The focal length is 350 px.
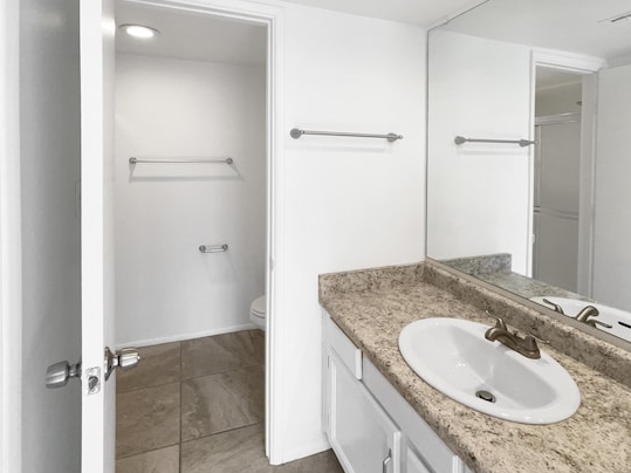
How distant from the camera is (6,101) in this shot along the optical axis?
58 centimetres

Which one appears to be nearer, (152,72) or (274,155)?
(274,155)

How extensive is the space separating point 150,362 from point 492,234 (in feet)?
7.84

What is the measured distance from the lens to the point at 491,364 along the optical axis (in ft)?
3.83

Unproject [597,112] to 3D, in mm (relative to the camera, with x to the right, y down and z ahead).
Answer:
(885, -386, 1112)

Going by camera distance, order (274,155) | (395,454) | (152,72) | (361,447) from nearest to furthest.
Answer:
1. (395,454)
2. (361,447)
3. (274,155)
4. (152,72)

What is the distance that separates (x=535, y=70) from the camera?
1.32 m

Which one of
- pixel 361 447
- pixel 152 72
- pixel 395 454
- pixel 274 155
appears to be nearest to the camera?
pixel 395 454

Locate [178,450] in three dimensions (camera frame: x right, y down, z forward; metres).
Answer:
(-0.68, 1.07, 1.74)

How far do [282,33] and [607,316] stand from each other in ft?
5.13

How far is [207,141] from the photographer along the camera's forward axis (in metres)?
2.80

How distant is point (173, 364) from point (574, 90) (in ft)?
8.83

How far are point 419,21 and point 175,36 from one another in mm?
1467

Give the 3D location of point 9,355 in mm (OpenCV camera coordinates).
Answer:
(-502, 196, 576)

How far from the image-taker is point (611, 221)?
1105mm

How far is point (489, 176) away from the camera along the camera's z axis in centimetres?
157

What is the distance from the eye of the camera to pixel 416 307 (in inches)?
59.1

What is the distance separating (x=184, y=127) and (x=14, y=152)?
89.1 inches

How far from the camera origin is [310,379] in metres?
1.69

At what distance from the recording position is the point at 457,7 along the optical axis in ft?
5.09

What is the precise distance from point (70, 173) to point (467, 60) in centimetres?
167

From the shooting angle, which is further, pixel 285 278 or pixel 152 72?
pixel 152 72
